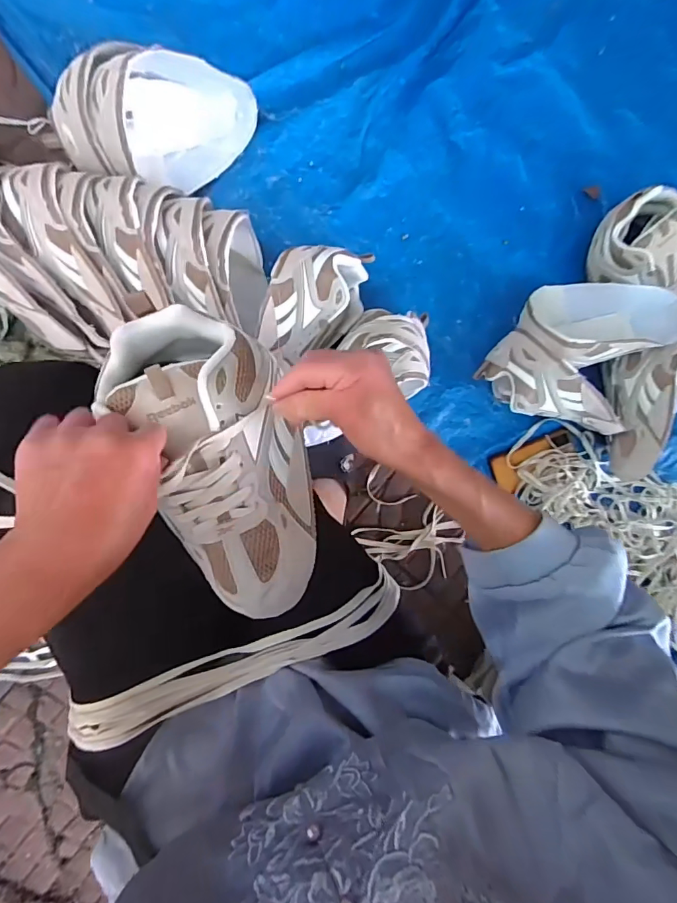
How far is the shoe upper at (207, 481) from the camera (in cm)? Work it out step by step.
Edge pixels: (124, 324), (300, 600)
Physical span ≈ 25.8 cm
Apparent span = √((300 - 124)² + (600 - 324)²) = 327 px
Focal length ≈ 450 px
Depth = focal length × physical span / apparent span = 450 × 25.8 / 327 = 35.5 cm
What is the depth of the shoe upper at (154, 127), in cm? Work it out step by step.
Edge pixels: (54, 94), (251, 138)
Physical span ≈ 28.1 cm
Apparent span = √((251 - 54)² + (138 - 94)²) = 202 px
Depth = focal length × physical span / apparent span = 450 × 28.1 / 202 = 62.6 cm
